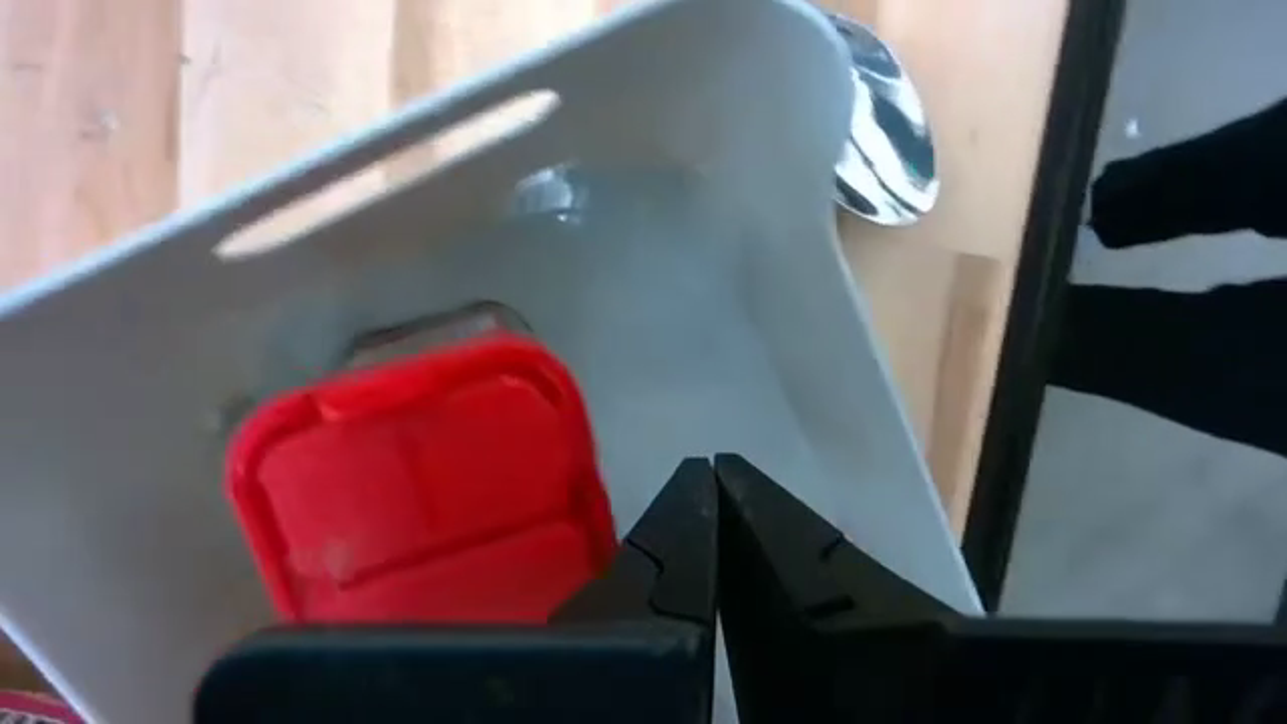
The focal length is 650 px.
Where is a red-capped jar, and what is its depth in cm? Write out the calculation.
Position in the image: (421, 483)
Edge pixels: (243, 533), (593, 440)
Apparent span = sqrt((593 - 243)^2 + (533 - 440)^2) = 362 px
Actual span: about 4.7 cm
Depth = focal length * actual span / apparent span = 650 * 4.7 / 362 = 8.4 cm
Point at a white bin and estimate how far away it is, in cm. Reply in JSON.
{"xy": [807, 262], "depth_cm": 13.9}
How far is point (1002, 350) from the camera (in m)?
0.207
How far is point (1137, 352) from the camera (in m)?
0.715
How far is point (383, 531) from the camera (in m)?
0.087
